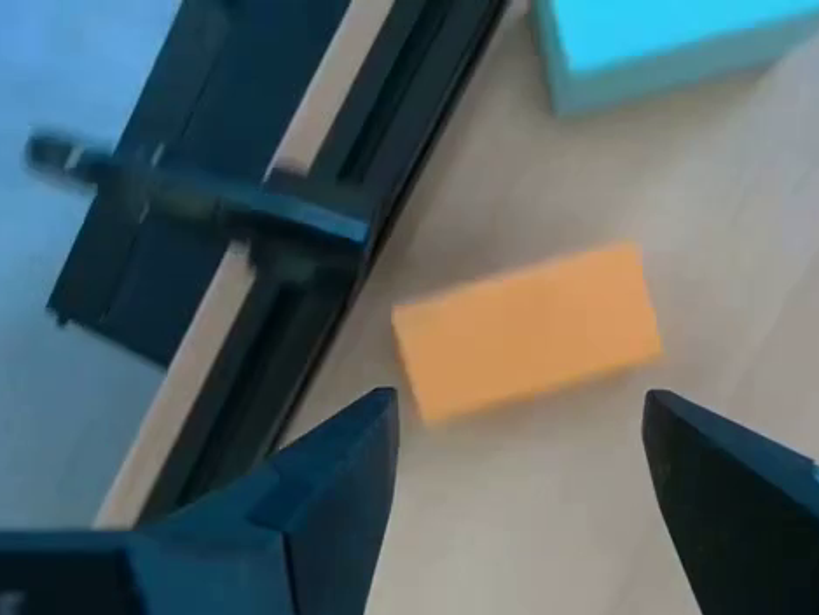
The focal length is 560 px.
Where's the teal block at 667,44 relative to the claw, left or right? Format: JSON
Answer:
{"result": "right"}
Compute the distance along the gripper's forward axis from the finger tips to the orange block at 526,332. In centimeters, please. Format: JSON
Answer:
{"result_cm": 2.6}
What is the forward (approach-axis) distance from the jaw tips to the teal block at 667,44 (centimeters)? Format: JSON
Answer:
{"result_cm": 2.8}
